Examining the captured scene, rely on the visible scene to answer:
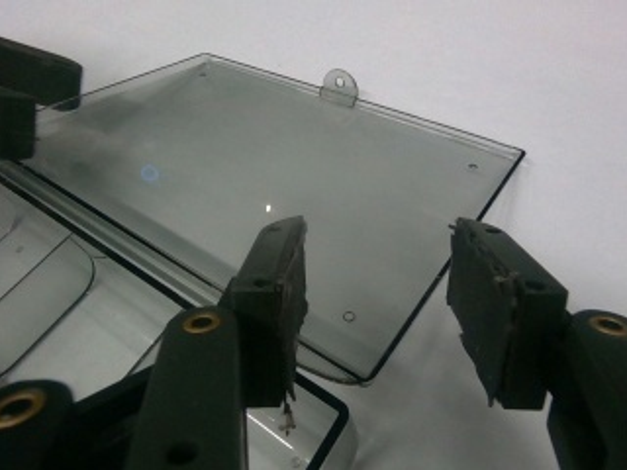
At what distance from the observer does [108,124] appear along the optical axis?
0.763 feet

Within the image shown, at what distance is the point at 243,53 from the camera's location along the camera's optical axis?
0.249m

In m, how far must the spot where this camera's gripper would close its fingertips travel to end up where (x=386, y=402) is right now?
0.049

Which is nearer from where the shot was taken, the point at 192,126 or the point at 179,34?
the point at 192,126

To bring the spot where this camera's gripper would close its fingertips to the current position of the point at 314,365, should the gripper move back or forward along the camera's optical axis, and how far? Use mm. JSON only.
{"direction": "forward", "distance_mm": 26}

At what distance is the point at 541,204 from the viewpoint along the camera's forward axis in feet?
0.516

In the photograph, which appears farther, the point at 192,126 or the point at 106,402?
the point at 192,126

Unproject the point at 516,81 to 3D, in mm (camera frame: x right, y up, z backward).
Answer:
(97, 73, -197)

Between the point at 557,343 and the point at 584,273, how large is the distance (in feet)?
0.304

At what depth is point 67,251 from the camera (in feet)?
0.518

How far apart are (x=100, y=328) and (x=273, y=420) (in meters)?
0.076

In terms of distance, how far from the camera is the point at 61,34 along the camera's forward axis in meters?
0.302

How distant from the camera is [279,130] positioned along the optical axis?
206 mm

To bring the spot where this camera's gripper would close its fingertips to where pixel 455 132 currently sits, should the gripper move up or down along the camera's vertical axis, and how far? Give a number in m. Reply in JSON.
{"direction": "up", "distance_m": 0.052}

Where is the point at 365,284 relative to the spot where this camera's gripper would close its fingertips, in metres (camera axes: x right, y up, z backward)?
(0.004, -0.011, -0.040)

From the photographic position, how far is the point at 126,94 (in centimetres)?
24.6

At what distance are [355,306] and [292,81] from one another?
0.135 metres

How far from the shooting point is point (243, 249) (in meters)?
0.169

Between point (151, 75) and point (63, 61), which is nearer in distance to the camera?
point (63, 61)

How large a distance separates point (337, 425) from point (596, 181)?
14.1cm

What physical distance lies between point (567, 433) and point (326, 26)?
0.247 metres

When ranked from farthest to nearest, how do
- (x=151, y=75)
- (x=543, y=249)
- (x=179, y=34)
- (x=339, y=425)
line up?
(x=179, y=34), (x=151, y=75), (x=543, y=249), (x=339, y=425)

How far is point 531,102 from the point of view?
0.615ft

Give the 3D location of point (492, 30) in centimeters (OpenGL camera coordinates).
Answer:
(9.6, 11.0, -22.2)

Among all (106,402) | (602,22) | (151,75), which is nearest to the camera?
(106,402)

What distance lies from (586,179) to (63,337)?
20.7 cm

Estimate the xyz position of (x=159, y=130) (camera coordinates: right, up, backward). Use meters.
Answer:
(-0.079, 0.054, -0.223)
